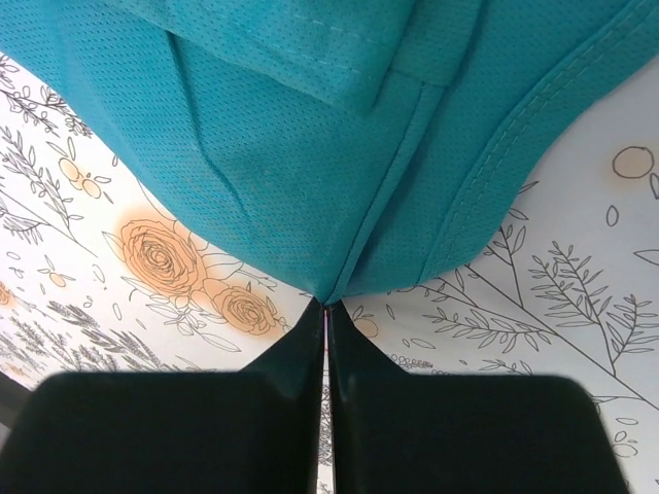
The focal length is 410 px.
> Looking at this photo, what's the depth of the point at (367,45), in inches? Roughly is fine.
3 in
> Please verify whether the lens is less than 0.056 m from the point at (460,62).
no
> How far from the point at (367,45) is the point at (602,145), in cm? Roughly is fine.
6 cm
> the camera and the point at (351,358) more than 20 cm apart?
no
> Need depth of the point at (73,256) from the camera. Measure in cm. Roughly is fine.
19 cm
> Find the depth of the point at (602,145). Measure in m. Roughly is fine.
0.09 m
